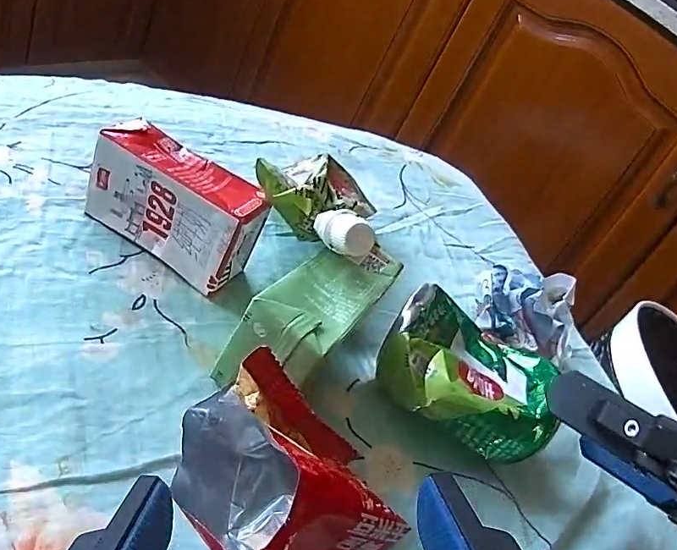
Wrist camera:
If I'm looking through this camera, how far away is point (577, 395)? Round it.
7 in from the camera.

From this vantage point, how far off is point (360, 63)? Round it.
About 36 in from the camera.

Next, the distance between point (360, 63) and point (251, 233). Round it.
Somewhere around 30 in.

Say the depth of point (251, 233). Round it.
9 in from the camera.

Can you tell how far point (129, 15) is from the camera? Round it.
Estimated at 49 in.

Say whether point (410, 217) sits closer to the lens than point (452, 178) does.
yes

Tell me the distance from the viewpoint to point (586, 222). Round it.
28 in.

